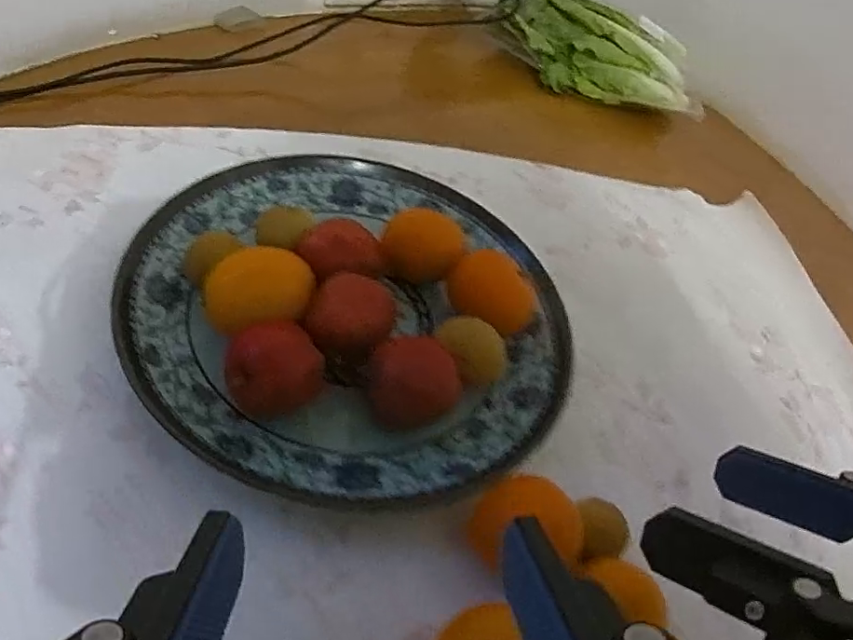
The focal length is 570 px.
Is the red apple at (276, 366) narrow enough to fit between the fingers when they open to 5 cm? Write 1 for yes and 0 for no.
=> 1
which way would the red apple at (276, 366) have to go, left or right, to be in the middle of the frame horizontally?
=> right
